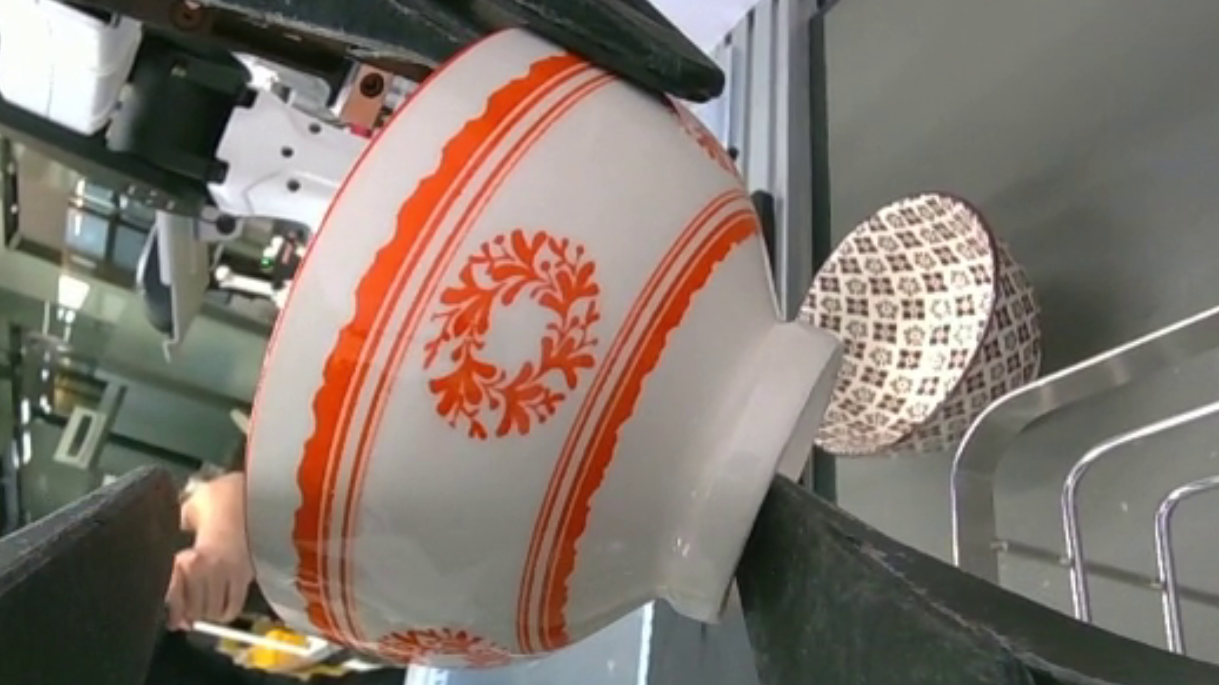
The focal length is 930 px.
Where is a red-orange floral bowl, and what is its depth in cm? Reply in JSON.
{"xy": [537, 389], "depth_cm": 11.7}
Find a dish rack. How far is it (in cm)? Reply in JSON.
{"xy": [1196, 335], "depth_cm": 21.4}
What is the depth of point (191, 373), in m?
5.169
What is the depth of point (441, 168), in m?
0.119
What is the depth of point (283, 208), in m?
0.520
